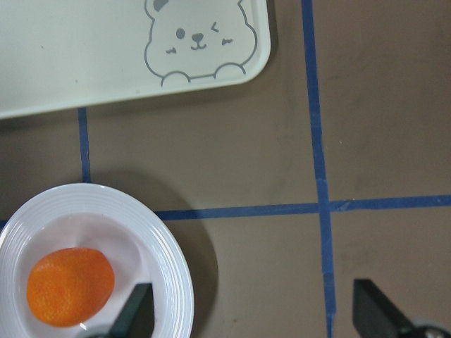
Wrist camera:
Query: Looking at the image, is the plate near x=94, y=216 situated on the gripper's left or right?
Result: left
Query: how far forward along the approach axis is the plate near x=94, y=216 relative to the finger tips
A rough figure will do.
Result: about 170 mm
